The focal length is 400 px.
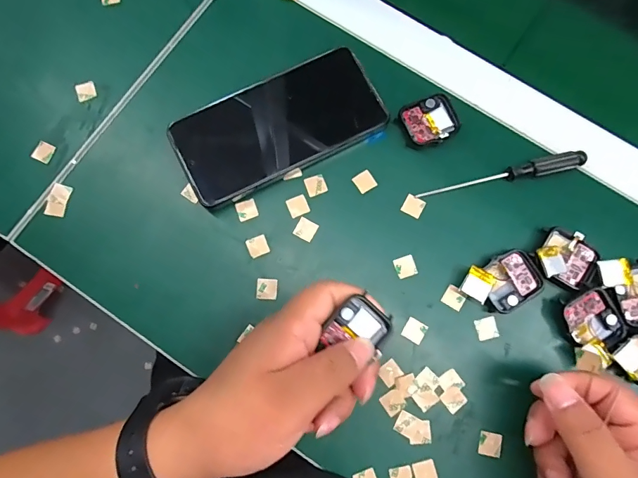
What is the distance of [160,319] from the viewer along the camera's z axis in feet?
0.98

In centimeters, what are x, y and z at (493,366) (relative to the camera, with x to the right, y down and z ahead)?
(12.8, 9.4, 29.4)

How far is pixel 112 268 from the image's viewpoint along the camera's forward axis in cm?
30.7

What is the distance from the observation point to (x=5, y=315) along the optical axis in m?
0.88

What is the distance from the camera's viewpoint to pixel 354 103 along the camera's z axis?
0.32 m

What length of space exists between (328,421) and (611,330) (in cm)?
21.7

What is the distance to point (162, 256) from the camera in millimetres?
308

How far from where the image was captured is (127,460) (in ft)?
0.72

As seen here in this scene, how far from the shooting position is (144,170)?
318 millimetres

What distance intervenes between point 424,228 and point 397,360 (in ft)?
0.34

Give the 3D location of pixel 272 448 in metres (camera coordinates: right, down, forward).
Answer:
(-0.024, 0.109, 0.208)

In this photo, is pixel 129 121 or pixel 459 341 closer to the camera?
pixel 459 341

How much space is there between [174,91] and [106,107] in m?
0.06

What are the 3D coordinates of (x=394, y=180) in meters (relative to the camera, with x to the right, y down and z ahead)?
(0.060, -0.047, 0.319)

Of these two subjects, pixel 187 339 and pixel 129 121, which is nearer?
pixel 187 339

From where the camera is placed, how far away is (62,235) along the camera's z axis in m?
0.31

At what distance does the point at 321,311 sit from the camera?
24.4 centimetres

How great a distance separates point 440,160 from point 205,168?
0.19 m

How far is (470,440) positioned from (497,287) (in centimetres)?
11.1

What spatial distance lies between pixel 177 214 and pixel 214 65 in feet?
0.43
